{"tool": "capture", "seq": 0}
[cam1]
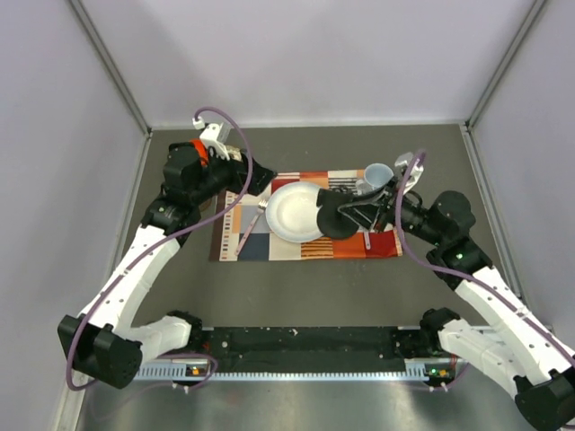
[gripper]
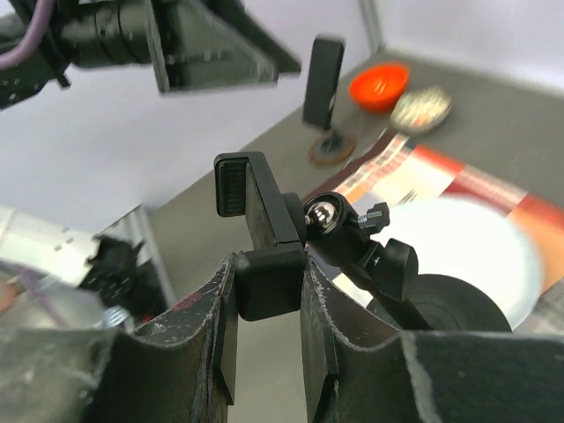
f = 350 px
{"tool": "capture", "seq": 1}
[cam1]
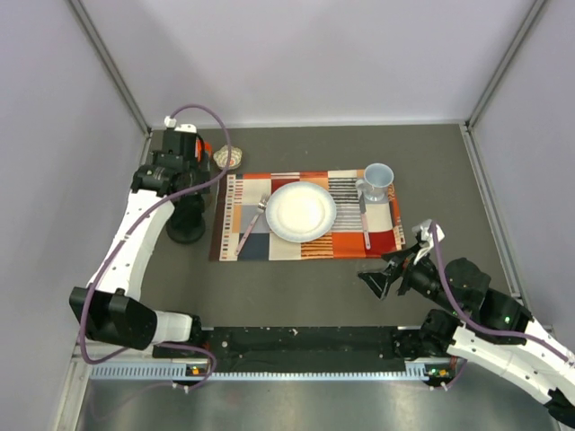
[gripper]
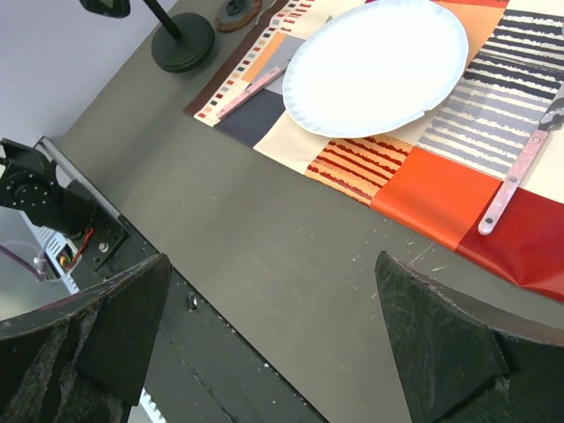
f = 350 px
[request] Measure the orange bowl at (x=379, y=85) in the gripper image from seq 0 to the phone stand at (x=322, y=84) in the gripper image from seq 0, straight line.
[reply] 17 centimeters
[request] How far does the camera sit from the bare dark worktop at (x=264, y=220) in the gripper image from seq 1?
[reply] 41 centimeters
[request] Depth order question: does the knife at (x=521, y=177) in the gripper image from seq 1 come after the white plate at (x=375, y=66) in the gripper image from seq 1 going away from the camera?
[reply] no
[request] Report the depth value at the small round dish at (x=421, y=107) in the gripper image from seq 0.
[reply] 61 centimeters
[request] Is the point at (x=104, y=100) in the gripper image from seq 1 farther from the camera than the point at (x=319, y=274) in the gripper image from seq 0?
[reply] yes
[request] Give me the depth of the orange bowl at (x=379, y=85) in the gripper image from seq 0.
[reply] 70 centimeters
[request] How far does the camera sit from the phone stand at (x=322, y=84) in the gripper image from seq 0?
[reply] 59 centimeters
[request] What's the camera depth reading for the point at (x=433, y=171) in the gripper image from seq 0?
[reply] 54 centimeters
